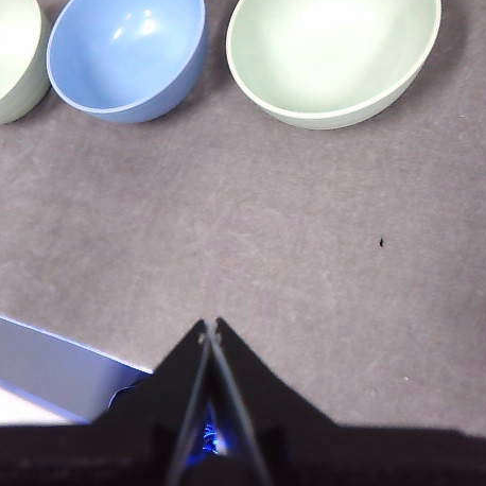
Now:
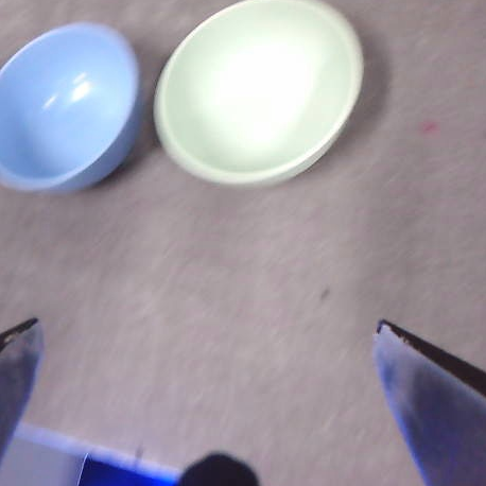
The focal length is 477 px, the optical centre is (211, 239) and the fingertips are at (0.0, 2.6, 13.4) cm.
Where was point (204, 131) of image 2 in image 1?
[268, 72]
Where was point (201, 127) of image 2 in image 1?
[265, 69]
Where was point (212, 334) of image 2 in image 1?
[263, 271]
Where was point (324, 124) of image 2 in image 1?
[396, 71]
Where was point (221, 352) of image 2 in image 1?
[270, 289]
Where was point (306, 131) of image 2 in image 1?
[375, 79]
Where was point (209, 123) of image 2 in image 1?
[274, 66]
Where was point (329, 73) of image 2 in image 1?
[404, 22]
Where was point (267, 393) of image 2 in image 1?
[314, 330]
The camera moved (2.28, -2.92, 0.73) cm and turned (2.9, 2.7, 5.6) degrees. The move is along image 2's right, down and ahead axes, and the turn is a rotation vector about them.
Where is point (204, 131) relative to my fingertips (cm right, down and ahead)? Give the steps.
Same point in image 1: (268, 72)
Lens distortion: small
Without the rotation = (268, 72) rotated by (-2.9, -2.7, -5.6) degrees = (230, 96)
Disparity in y = 96 - 131 = -35 px
Pixels from centre = 96 - 239 = -143 px
Depth = (focal length × move down - pixels from centre × move ahead) / disparity = (477 × (-2.92) - (-143) × 0.73) / (-35) = (-1392.84 - (-104.39)) / (-35) = -1288.45 / (-35) = 36.8 cm
Right of the camera = (x - centre x) × depth / focal length = (204 - 211) × 36.8 / 477 = -0.5 cm
Down from the camera = (y - centre y) × depth / focal length = (131 - 239) × 36.8 / 477 = -8.3 cm
Offset = (right, down, depth) - fingertips = (-0.5, -8.3, 36.8) - (0.0, 2.6, 13.4) = (-0.5, -10.9, 23.4) cm
Would the fingertips close on that exact spot? no
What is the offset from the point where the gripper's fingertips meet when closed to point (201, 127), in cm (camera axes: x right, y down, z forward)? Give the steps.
Same point in image 1: (265, 69)
Lens distortion: small
Without the rotation = (265, 69) rotated by (-2.9, -2.7, -5.6) degrees = (226, 93)
Disparity in y = 93 - 127 = -34 px
Pixels from centre = 93 - 239 = -146 px
Depth = (focal length × move down - pixels from centre × move ahead) / disparity = (477 × (-2.92) - (-146) × 0.73) / (-34) = (-1392.84 - (-106.58)) / (-34) = -1286.26 / (-34) = 37.8 cm
Right of the camera = (x - centre x) × depth / focal length = (201 - 211) × 37.8 / 477 = -0.8 cm
Down from the camera = (y - centre y) × depth / focal length = (127 - 239) × 37.8 / 477 = -8.9 cm
Offset = (right, down, depth) - fingertips = (-0.8, -8.9, 37.8) - (0.0, 2.6, 13.4) = (-0.8, -11.5, 24.4) cm
Would the fingertips close on that exact spot? no
